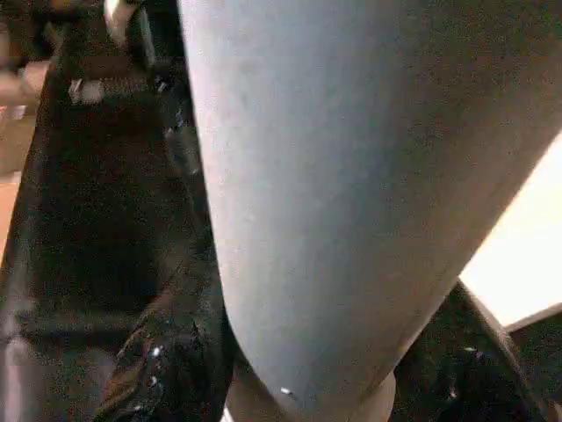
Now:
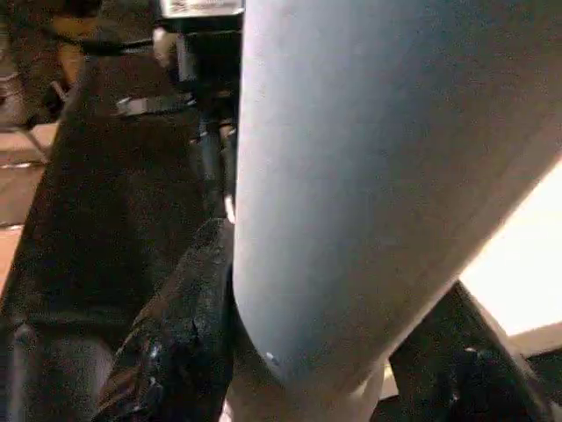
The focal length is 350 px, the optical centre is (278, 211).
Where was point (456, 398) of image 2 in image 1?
on the gripper
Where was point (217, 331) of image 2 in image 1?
on the gripper
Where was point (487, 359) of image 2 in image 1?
on the gripper
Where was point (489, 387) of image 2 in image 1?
on the gripper
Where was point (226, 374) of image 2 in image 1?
on the gripper
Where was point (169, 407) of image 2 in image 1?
on the gripper
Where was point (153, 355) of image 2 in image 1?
on the gripper
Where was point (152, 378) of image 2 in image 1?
on the gripper
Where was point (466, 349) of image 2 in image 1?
on the gripper
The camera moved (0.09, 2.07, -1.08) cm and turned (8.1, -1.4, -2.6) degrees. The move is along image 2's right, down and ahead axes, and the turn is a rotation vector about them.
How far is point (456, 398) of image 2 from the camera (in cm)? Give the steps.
Match in image 1: it moves with the camera, so can't triangulate
Depth ≈ 6.8 cm
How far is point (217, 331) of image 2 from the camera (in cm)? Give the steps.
Match in image 1: it moves with the camera, so can't triangulate
Depth ≈ 7.3 cm
